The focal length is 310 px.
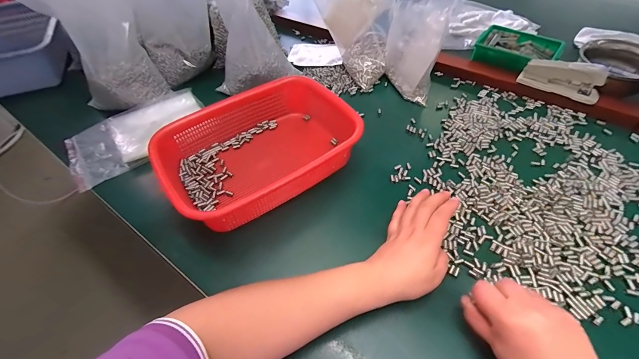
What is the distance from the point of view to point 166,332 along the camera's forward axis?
0.953ft

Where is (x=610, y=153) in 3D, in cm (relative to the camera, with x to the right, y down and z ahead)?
(45.4, -4.0, 47.5)

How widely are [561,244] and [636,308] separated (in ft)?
0.294

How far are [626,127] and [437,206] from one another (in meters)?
0.405

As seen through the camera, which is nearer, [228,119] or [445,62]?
[228,119]

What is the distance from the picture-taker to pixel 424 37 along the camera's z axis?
51.6cm

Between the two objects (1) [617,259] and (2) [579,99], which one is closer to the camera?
(1) [617,259]

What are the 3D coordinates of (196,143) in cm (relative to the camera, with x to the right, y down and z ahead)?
(-21.5, -6.3, 53.2)

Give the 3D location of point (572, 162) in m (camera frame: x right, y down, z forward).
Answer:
(0.389, -0.027, 0.469)

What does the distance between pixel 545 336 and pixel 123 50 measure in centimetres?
74.7

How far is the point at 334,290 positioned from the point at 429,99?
1.419 ft

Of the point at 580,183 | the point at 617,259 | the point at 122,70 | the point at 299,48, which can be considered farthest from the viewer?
the point at 299,48

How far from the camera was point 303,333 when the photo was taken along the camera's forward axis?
318 millimetres

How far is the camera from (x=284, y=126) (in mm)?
560

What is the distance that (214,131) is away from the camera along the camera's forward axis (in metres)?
0.543

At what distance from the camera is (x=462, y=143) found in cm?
51.0

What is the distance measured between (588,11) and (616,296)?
2.359 metres

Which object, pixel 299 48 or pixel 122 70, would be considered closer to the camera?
pixel 122 70

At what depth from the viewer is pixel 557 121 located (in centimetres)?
52.6

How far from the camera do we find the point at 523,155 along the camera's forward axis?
1.599 ft

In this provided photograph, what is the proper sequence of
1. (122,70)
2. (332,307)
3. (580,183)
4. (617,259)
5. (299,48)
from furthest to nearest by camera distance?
(299,48) → (122,70) → (580,183) → (617,259) → (332,307)

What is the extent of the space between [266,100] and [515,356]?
0.503 meters

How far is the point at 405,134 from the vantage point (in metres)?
0.542
